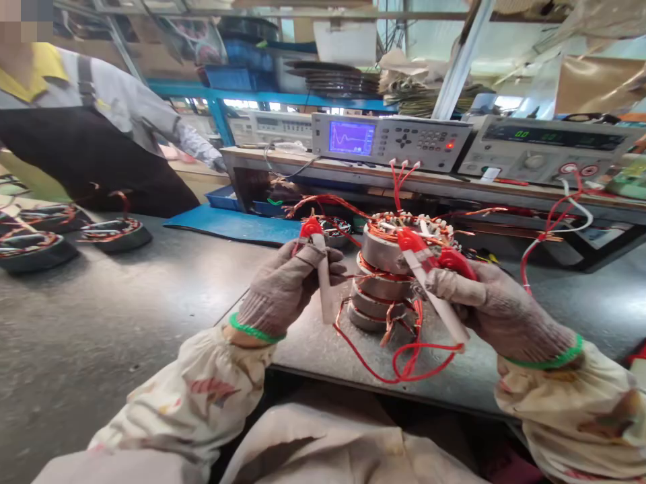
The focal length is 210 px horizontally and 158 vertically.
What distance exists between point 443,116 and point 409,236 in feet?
2.975

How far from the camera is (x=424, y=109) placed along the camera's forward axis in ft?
3.458

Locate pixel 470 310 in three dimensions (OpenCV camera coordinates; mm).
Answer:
(125, 77, 162)

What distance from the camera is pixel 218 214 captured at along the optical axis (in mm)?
826

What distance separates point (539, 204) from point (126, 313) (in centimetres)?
99.7

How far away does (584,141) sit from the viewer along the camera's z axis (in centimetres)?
38.9

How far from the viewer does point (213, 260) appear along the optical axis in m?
0.637

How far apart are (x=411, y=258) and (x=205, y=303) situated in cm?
48.2

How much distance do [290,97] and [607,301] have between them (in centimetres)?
194.8

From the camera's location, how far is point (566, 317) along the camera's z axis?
16.53 inches

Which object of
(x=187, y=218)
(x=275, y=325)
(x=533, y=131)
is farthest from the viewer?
(x=187, y=218)

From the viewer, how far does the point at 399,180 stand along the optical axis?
492 millimetres

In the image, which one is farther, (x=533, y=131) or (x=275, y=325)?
(x=533, y=131)

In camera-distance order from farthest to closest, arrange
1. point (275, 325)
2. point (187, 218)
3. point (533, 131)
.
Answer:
point (187, 218), point (533, 131), point (275, 325)

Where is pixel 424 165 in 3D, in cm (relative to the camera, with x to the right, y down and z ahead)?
(26.9, -26.9, 52.6)

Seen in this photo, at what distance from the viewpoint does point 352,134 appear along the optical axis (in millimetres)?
546

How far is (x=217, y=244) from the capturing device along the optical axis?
27.00 inches

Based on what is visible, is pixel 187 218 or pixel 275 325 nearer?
pixel 275 325

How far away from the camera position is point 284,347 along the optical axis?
1.297ft

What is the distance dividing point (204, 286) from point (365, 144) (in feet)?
2.070

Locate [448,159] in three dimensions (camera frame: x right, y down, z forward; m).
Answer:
(0.316, -0.276, 0.493)

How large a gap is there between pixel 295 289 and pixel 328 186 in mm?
893
